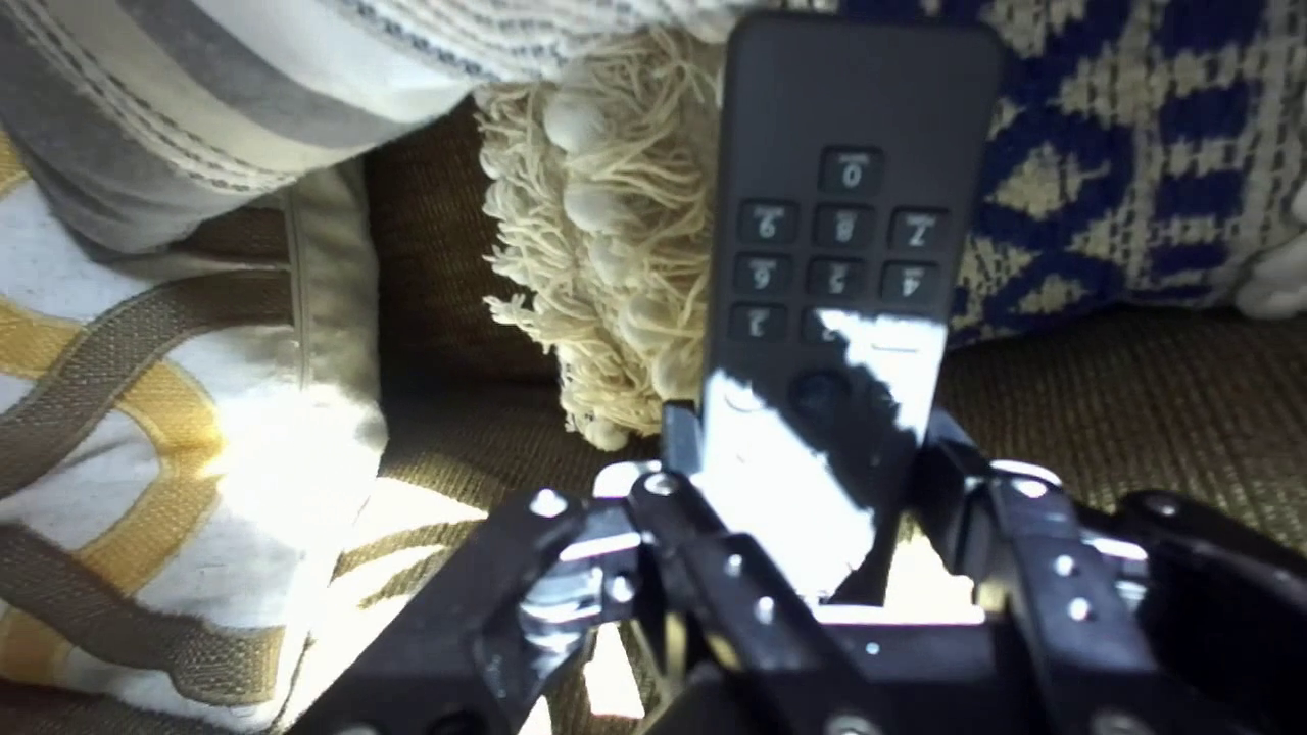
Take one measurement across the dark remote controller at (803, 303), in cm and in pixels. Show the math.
Real size ≈ 4.4 cm
Edges: (711, 295), (948, 317)
Size in pixels = √((948 − 711)² + (317 − 295)²) = 238 px
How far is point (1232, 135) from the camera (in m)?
0.172
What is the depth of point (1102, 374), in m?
0.213
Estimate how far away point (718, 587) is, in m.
0.092
